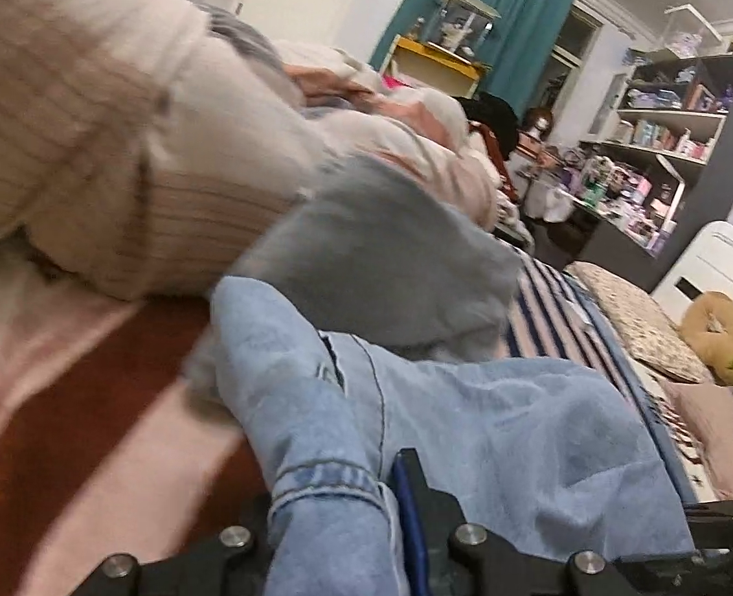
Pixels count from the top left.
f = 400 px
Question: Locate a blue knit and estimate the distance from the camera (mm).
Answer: I can't spot any blue knit.

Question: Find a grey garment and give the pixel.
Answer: (388, 244)

